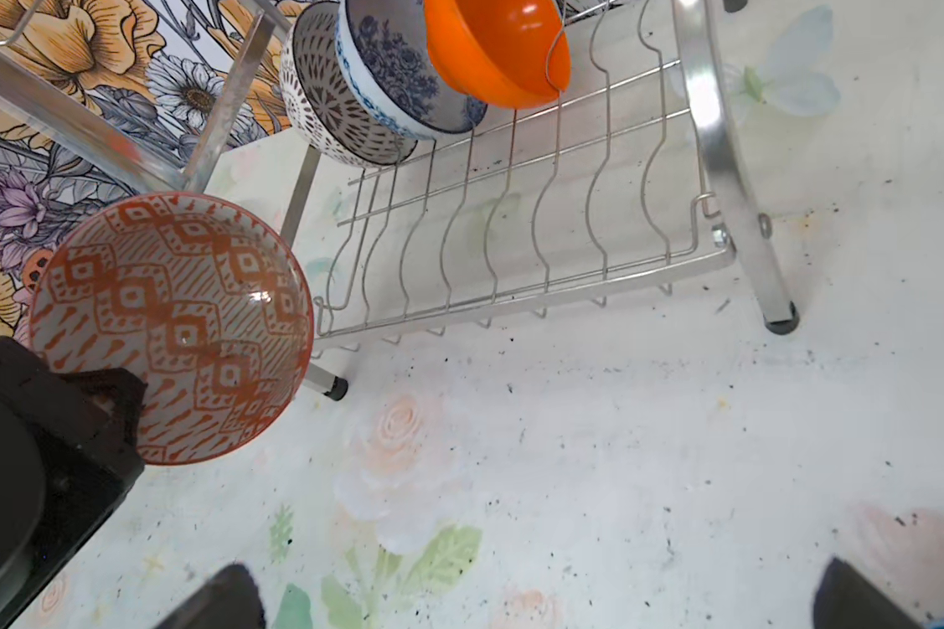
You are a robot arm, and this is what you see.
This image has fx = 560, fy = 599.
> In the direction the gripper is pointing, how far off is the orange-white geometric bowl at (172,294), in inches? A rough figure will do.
It's 7 in.
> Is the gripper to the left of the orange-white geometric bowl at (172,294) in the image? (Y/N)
N
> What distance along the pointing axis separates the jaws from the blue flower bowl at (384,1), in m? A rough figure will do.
Approximately 0.37 m.
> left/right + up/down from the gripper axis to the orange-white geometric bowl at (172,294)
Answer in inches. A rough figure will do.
It's 7 in to the left and 2 in down in the gripper's frame.
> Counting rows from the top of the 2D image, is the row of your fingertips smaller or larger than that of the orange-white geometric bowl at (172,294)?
The row number is larger for the fingertips.
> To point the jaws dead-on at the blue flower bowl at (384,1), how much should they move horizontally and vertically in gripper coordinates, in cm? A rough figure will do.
The in-plane displacement from the gripper axis to the blue flower bowl at (384,1) amounts to 10 cm to the left and 7 cm up.
